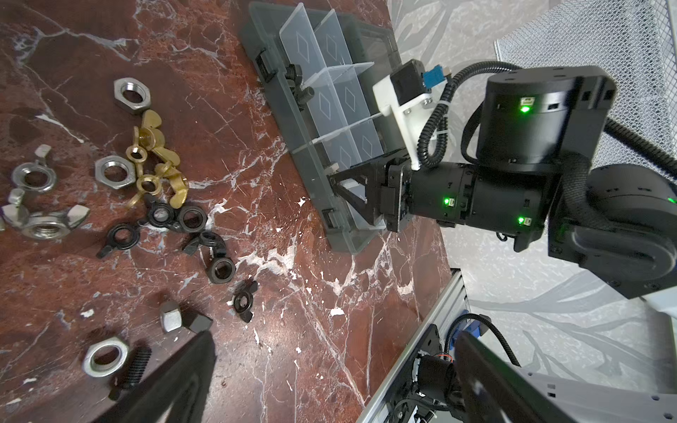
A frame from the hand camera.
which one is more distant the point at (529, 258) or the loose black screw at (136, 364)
the point at (529, 258)
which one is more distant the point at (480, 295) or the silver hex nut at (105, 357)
the point at (480, 295)
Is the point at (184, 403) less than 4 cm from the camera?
no
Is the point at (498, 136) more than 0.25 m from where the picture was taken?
no
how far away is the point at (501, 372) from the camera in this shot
approx. 7.2 cm
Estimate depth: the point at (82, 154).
approx. 18.6 cm
